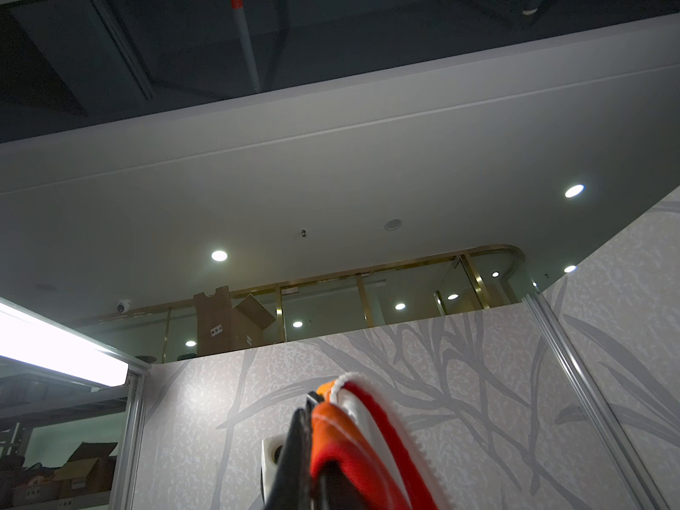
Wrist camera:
Prompt: which one is more distant the spot at pixel x=308, y=244 or the spot at pixel x=103, y=113
Response: The spot at pixel x=308, y=244

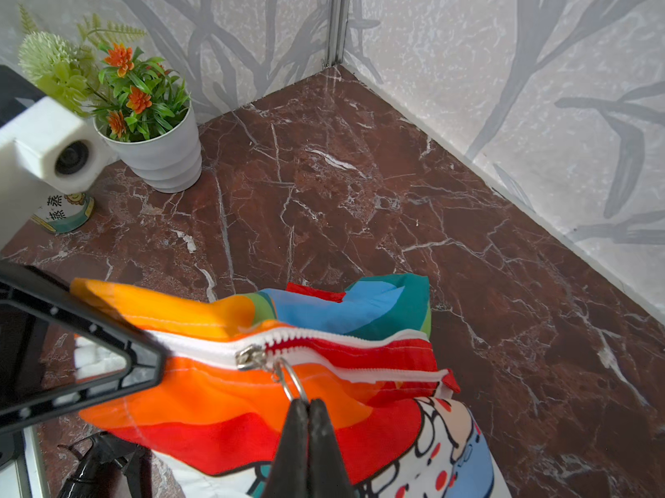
Prompt: which one is more distant the spot at pixel x=480, y=106 or the spot at pixel x=534, y=452
Response: The spot at pixel x=480, y=106

